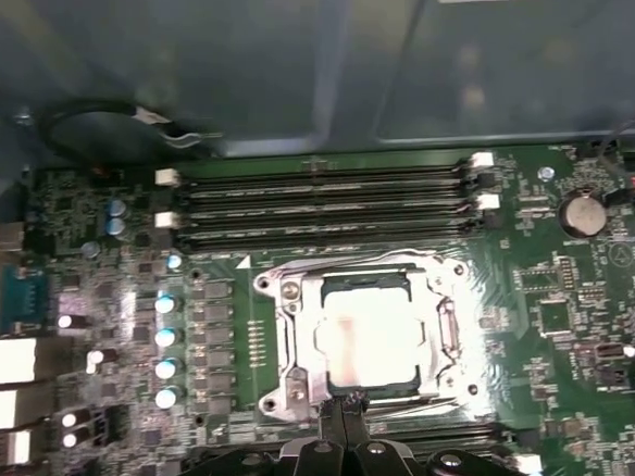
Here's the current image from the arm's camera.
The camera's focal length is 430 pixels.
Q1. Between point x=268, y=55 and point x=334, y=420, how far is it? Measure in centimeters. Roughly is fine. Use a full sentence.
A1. The estimated distance from point x=268, y=55 to point x=334, y=420 is 12 cm.

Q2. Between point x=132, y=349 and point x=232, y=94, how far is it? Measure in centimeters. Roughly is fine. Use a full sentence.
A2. The estimated distance from point x=132, y=349 to point x=232, y=94 is 12 cm.

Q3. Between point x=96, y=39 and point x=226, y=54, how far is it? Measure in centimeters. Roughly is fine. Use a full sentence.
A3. The estimated distance from point x=96, y=39 to point x=226, y=54 is 4 cm.

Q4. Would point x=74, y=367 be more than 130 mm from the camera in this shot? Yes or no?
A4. Yes.

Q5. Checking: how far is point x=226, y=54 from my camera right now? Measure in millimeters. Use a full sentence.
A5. Seen from the camera, point x=226, y=54 lies at a depth of 143 mm.

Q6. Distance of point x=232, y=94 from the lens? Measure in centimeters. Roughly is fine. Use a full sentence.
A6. Looking through the camera, point x=232, y=94 is about 17 cm away.

